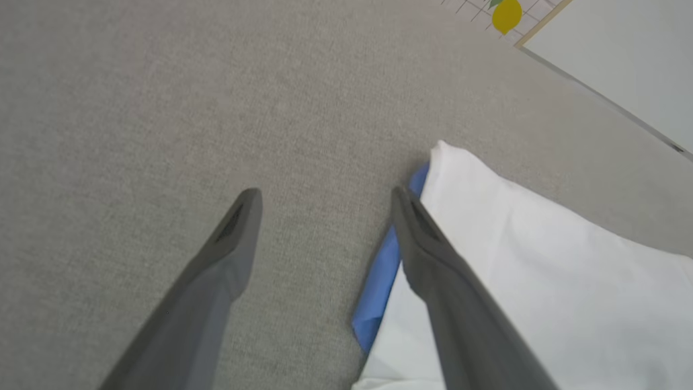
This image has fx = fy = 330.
<question>How far is point (113,288) from the spot seen at (558,267)? Tell me briefly.</question>
<answer>Straight-line distance, point (113,288) to the spot seen at (558,267): 28.2 centimetres.</answer>
<question>Who's farther from the camera here, point (113,288) or point (275,142)? Answer in a sentence.</question>
<answer>Given point (113,288) and point (275,142), the farther one from the lens is point (275,142).</answer>
<question>How far is point (275,142) located from point (33,37)? Answer in a sentence.</question>
<answer>The direct distance between point (275,142) and point (33,37) works out to 15.9 centimetres.</answer>
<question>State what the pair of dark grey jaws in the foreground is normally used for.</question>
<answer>Grasping and holding objects</answer>
<question>Can you tell how far the spot seen at (558,267) is from the camera? Answer in a sentence.</question>
<answer>The range from the camera to the spot seen at (558,267) is 25.3 centimetres.</answer>
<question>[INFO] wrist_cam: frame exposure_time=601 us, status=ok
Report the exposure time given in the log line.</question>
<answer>The exposure time is 601 us.</answer>
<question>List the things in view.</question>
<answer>White cloth, blue fabric, gripper fingers, grey surface, lemon-print grid, pale panel</answer>
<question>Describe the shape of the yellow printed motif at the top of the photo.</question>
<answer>Rounded, like a lemon</answer>
